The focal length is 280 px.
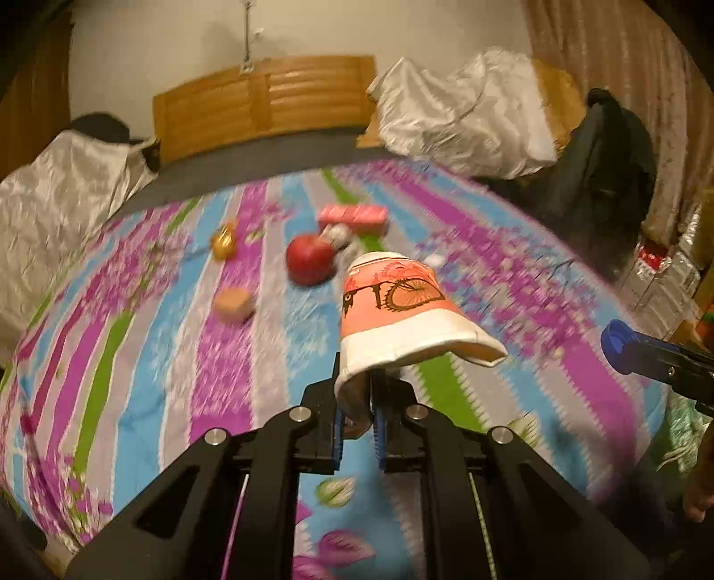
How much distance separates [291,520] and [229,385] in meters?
0.264

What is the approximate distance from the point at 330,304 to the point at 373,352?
288mm

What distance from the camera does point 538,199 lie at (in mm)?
1145

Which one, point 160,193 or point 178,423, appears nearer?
point 178,423

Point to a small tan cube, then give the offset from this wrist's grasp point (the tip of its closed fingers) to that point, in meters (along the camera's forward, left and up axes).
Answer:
(233,304), offset (0.189, 0.159, 0.022)

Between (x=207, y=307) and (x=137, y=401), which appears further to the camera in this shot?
(x=207, y=307)

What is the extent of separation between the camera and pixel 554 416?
21.6 centimetres

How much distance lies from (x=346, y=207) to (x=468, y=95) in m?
1.326

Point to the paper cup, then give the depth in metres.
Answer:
(393,308), 0.091 metres

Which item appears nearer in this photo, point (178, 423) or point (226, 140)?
point (178, 423)

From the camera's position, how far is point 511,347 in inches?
11.48

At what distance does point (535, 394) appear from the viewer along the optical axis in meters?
0.239

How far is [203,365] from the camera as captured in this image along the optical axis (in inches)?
11.13

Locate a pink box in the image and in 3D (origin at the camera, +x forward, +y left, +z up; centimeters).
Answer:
(353, 217), at (50.0, 1.2, 14.4)

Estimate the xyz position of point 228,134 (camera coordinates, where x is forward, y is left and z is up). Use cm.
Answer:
(138.5, 84.3, 102.8)

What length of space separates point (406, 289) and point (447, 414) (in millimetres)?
195

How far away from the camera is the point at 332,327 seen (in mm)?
330

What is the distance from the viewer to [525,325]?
31.5 centimetres

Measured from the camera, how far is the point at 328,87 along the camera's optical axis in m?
1.368

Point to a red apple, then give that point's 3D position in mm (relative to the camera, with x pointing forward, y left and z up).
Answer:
(310, 260), at (379, 69, 49)

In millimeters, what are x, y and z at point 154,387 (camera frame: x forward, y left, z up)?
(253, 253, -114)
